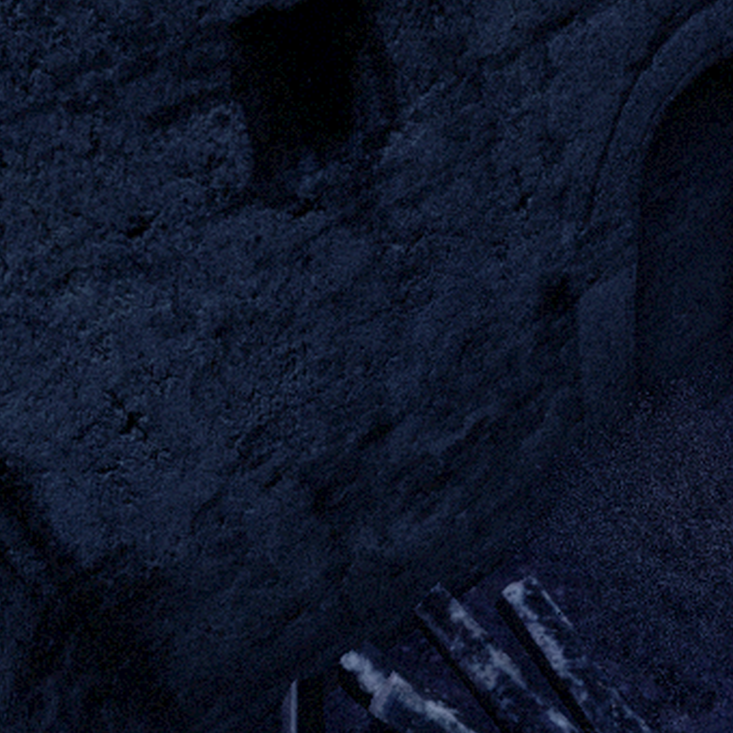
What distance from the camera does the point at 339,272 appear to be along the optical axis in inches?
101

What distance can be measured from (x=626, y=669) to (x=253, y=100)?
2784mm

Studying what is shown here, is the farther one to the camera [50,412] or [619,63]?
[619,63]

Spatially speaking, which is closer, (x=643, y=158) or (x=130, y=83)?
(x=130, y=83)

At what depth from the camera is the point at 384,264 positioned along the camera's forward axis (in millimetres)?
2686

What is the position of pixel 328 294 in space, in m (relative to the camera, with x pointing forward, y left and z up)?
(2.57, 0.15, 0.24)

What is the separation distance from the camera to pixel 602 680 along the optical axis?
295cm

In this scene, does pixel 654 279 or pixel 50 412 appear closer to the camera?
pixel 50 412

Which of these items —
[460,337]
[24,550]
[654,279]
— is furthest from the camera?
[654,279]

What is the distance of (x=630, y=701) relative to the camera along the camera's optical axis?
9.86 feet

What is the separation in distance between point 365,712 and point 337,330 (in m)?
1.85

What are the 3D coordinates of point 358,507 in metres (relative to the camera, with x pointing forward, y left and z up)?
(2.98, 0.04, -0.62)

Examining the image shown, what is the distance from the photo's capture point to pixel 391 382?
288cm

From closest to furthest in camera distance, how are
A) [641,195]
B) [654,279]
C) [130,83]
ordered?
[130,83] → [641,195] → [654,279]

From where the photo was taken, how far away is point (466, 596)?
3.64m

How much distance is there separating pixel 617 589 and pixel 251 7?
2896 mm

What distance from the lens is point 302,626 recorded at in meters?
2.99

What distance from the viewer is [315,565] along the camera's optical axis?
2928 mm

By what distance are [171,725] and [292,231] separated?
208cm

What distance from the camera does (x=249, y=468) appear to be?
8.40 feet

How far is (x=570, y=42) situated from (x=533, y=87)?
212 mm

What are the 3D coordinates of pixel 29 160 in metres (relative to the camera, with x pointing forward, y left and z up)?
(1.83, 0.91, 0.55)

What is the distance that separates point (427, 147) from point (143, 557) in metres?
1.79
